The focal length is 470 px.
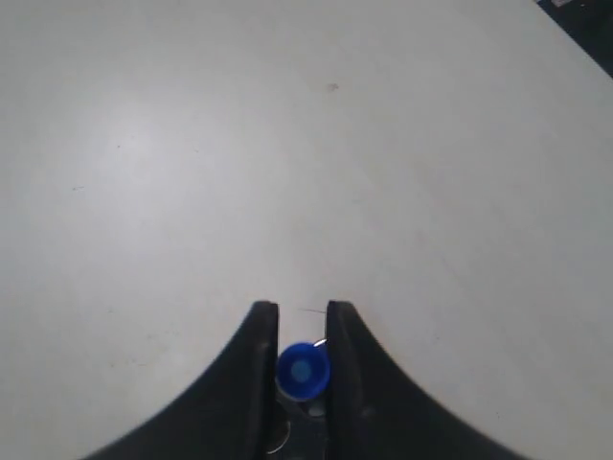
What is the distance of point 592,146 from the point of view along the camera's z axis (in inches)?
13.56

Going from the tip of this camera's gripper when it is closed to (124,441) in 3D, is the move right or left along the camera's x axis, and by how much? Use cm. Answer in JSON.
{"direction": "left", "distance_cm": 2.3}

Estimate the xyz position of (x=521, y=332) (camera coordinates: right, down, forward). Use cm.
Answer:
(13.3, 7.5, 29.2)

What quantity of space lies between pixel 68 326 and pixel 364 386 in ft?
0.88

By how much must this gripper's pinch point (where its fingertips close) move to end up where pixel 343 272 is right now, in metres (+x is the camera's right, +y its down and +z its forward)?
(0.025, 0.009, 0.186)

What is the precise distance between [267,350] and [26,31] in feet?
1.34

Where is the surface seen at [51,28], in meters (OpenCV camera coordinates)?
(-0.208, -0.149, 0.390)

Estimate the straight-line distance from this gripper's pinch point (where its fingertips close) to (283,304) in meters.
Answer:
0.18

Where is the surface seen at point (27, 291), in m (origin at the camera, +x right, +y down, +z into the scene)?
(-0.177, 0.052, 0.303)

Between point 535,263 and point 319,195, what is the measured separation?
148 millimetres

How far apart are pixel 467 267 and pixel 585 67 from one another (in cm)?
19.8

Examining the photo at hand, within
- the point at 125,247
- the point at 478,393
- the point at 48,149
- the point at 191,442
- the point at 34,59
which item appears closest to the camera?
the point at 191,442

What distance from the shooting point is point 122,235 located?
31.7 cm

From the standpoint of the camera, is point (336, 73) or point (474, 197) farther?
point (336, 73)

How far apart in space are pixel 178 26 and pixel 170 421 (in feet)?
1.24

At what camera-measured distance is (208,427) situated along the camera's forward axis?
6.6cm

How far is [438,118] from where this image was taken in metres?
0.35

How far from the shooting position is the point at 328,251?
1.024ft

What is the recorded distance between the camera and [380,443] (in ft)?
0.20

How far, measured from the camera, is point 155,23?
391mm

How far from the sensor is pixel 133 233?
1.042ft

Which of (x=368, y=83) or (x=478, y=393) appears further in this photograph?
(x=368, y=83)

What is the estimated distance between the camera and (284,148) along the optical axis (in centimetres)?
34.3

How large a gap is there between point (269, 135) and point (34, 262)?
178 mm

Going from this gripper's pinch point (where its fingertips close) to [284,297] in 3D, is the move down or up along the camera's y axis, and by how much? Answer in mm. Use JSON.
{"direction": "down", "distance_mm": 24}

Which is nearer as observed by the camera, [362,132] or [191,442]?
[191,442]

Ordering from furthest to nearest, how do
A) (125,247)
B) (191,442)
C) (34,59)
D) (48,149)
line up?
1. (34,59)
2. (48,149)
3. (125,247)
4. (191,442)
